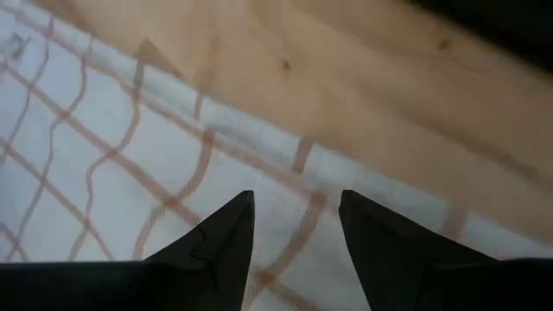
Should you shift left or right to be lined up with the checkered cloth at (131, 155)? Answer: My answer: left.
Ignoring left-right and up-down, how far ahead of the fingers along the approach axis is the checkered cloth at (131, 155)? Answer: About 82 mm.
